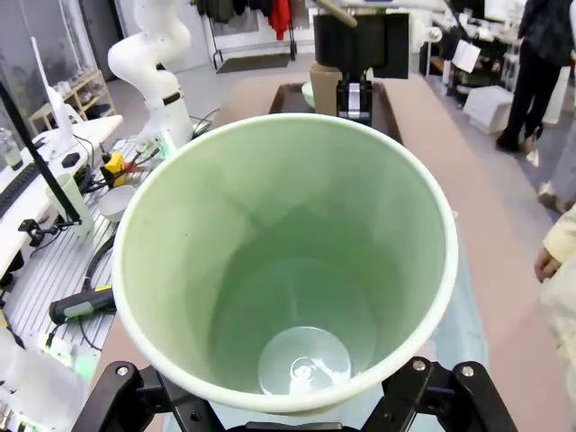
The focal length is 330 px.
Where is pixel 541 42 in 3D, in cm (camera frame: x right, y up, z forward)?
(161.0, 116.6, 141.8)

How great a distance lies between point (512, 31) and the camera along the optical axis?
92.27 inches

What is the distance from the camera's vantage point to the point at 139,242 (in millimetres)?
97

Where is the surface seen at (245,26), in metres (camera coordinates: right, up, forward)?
(-0.584, 2.454, 3.536)

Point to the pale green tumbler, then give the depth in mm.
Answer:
[288,271], 165 mm

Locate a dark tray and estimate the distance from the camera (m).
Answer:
(384, 107), 0.728 m

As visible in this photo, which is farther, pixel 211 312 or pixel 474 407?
pixel 211 312

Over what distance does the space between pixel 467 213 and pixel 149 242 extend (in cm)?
48.7

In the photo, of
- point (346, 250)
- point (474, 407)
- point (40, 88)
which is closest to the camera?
point (474, 407)

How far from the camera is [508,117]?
6.992ft

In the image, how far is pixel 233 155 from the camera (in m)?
0.122

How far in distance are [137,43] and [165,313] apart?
2.794 ft

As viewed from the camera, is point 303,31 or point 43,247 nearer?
point 43,247

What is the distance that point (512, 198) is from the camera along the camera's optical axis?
1.739m

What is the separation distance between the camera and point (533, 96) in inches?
68.41

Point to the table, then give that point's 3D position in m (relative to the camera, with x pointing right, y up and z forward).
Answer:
[450,172], at (0.288, 0.093, 0.541)

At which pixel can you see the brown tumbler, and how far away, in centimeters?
[324, 85], 53.1 centimeters

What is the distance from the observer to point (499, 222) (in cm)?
44.3

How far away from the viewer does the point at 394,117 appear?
0.667 meters

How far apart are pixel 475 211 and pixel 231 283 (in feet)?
1.484

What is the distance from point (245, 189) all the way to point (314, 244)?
0.044m
